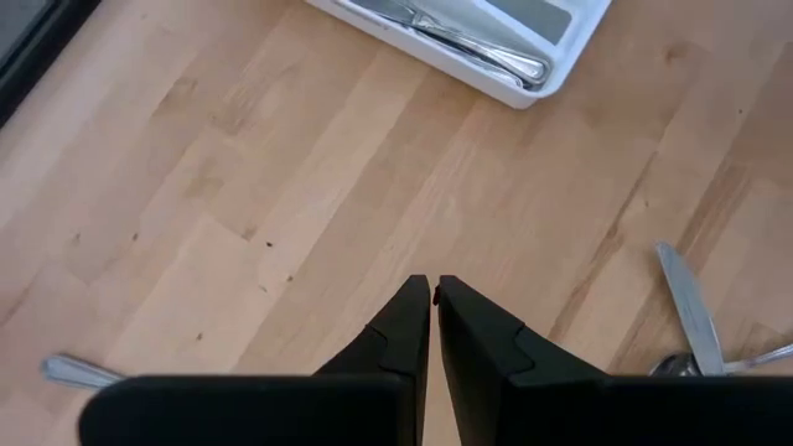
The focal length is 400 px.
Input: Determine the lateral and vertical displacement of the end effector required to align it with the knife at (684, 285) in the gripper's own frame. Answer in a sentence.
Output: To line the gripper up with the knife at (684, 285) in its own frame, it should move 8 inches to the right and 3 inches down.
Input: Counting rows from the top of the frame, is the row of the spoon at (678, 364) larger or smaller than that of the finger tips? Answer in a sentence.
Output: The row number is larger for the spoon at (678, 364).
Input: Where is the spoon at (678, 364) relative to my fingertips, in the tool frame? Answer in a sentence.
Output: The hand-frame displacement from the fingertips to the spoon at (678, 364) is 7 inches to the right, 5 inches down and 5 inches forward.
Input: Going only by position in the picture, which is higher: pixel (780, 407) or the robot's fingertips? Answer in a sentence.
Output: The robot's fingertips are higher in the picture.
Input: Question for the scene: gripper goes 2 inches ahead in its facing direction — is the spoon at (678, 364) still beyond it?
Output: Yes
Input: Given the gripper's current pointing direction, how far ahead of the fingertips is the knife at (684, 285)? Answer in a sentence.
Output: The knife at (684, 285) is 6 inches ahead.
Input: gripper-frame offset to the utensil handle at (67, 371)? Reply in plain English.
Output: Approximately 11 inches to the left, 6 inches down and 6 inches forward.
